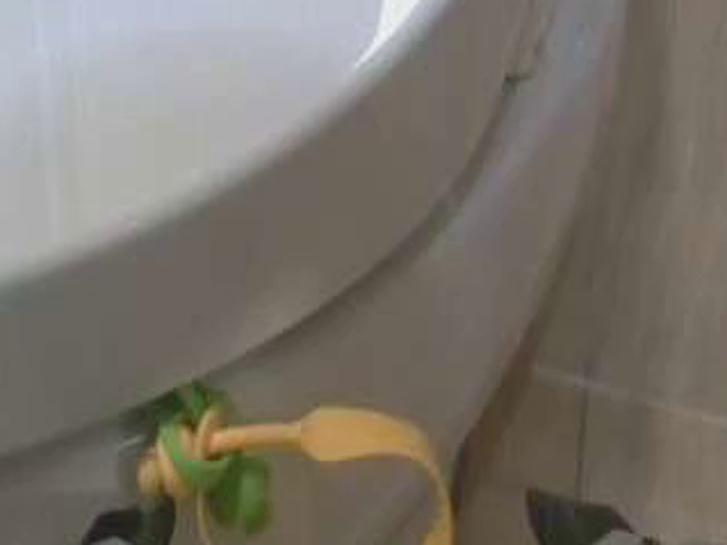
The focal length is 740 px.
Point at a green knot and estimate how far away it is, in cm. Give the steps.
Pixel: (231, 482)
Edge pixels: (175, 389), (260, 530)
Size in the image = sqrt((260 - 175)^2 + (530 - 389)^2) = 165 px
Physical size ≈ 5.4 cm
Distance = focal length * physical size / size in the image = 740 * 5.4 / 165 = 24.2 cm
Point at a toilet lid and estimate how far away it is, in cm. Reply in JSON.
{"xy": [94, 44], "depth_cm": 24.2}
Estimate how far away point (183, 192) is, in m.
0.202
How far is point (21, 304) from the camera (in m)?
0.189
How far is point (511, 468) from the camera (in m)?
0.818
